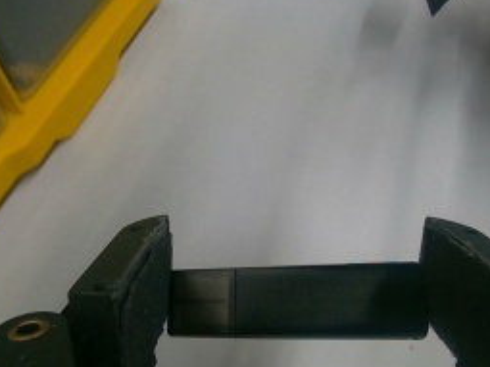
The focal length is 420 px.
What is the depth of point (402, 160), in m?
0.220
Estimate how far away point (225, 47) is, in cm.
25.3
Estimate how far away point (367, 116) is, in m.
0.234
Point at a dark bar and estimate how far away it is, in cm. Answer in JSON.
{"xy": [360, 300], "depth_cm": 8.4}
